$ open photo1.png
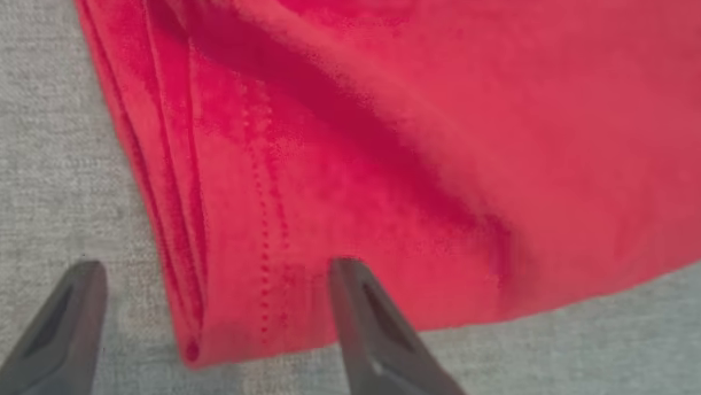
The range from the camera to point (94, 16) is 119 millimeters.
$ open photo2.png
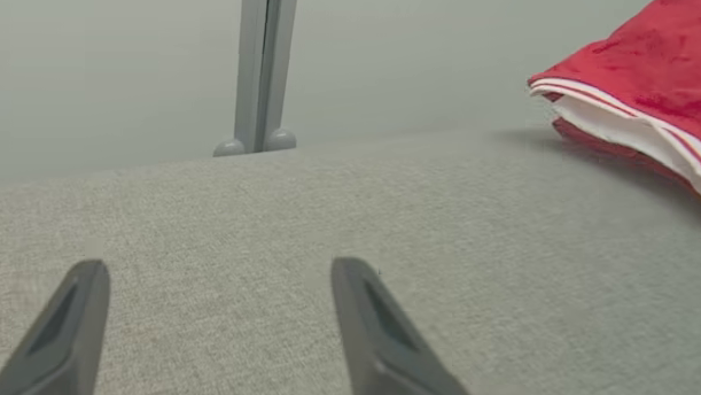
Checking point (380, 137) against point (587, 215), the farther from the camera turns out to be point (380, 137).
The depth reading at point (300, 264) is 232 millimeters.
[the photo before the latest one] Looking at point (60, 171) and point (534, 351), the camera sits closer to point (60, 171).
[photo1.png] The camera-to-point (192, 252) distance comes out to 115 millimeters.
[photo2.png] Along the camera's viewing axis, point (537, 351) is 207 millimeters out.
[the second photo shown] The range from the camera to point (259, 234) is 251 millimeters.
